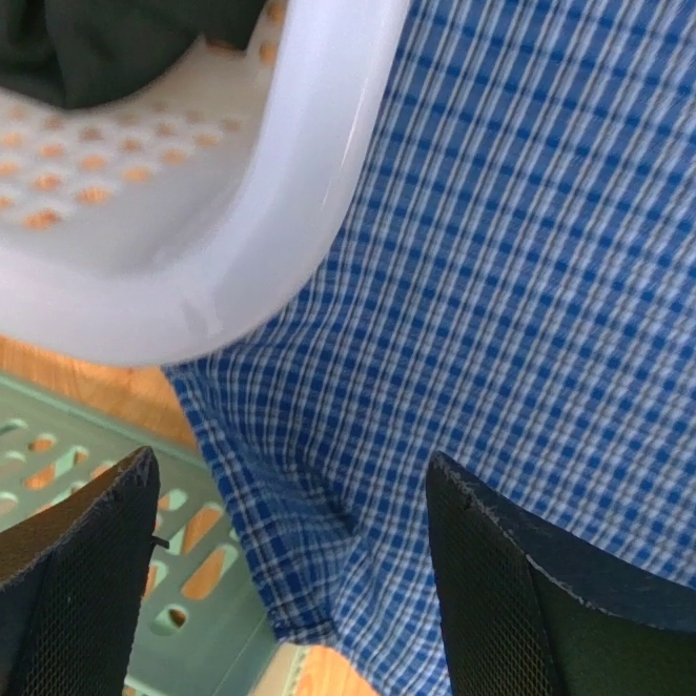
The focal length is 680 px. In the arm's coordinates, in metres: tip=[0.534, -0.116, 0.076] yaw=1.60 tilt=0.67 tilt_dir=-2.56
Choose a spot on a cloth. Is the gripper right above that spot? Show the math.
Cloth: pixel (623, 308)
Spot straight below the gripper: (371, 391)
Offset right in the image ≈ 0.064 m
Offset up in the image ≈ 0.030 m
Image right, in the arm's axes = (cos(yaw), sin(yaw)) = (cos(1.60), sin(1.60)) = (-0.029, 1.000)
Image up, in the arm's axes = (-sin(yaw), cos(yaw)) = (-1.000, -0.029)
Move = offset right × image right + offset up × image up = 0.064 × (-0.029, 1.000) + 0.030 × (-1.000, -0.029) = (-0.032, 0.063) m
Target = tip + move = (0.534, -0.116) + (-0.032, 0.063) = (0.502, -0.053) m
Length of the move = √((-0.032)² + 0.063²) = 0.071 m
Lined up (within 0.02 m)? 0.071 ≥ 0.02, so no
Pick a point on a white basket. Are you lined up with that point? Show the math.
White basket: pixel (114, 229)
Spot straight below the gripper: (371, 391)
Offset right in the image ≈ -0.019 m
Offset up in the image ≈ 0.054 m
Image right, in the arm's axes = (cos(yaw), sin(yaw)) = (cos(1.60), sin(1.60)) = (-0.029, 1.000)
Image up, in the arm's axes = (-sin(yaw), cos(yaw)) = (-1.000, -0.029)
Move = offset right × image right + offset up × image up = -0.019 × (-0.029, 1.000) + 0.054 × (-1.000, -0.029) = (-0.053, -0.021) m
Target = tip + move = (0.534, -0.116) + (-0.053, -0.021) = (0.481, -0.137) m
Length of the move = √((-0.053)² + (-0.021)²) = 0.057 m
Lined up (within 0.02 m)? 0.057 ≥ 0.02, so no
